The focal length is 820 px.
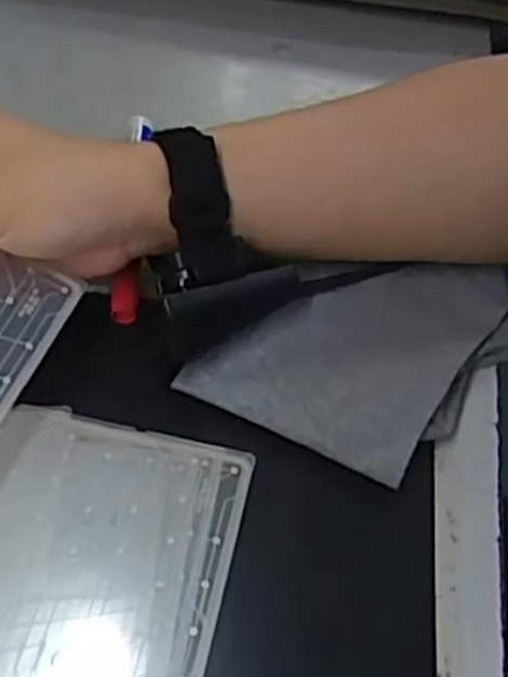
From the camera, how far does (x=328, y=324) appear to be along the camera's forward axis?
1.316 feet

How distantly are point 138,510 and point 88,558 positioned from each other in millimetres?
29

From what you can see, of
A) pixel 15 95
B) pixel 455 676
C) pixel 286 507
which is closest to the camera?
pixel 455 676

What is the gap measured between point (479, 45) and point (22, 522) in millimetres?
426

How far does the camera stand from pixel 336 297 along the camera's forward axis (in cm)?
41.2

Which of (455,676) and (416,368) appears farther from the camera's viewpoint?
(416,368)

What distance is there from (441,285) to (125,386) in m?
0.166

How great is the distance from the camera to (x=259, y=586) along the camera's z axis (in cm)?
32.8

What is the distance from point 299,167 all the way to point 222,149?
36mm

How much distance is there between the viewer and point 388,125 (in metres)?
0.378

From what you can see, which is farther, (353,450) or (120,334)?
(120,334)

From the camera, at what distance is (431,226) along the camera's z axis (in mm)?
394

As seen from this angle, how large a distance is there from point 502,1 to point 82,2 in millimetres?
285

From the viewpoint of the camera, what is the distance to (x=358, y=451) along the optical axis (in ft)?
1.165

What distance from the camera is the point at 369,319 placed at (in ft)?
1.330

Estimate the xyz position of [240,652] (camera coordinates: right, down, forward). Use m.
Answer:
(-0.006, 0.119, 0.313)

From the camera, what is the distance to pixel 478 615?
0.328 meters

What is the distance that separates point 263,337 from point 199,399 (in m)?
0.044

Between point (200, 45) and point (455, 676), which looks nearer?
point (455, 676)

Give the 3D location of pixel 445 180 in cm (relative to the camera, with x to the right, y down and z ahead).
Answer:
(8.7, -7.3, 38.3)

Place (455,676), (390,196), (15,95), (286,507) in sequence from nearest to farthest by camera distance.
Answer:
(455,676)
(286,507)
(390,196)
(15,95)

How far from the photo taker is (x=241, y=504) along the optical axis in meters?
0.347

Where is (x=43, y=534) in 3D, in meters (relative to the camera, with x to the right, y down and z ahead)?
(-0.089, 0.082, 0.339)
